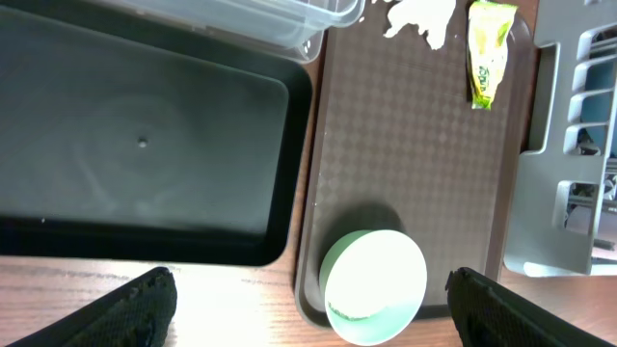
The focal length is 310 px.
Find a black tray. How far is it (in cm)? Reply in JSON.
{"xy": [155, 115], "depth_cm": 27.4}
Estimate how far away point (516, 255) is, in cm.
42.9
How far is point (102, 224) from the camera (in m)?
0.265
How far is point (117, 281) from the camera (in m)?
0.272
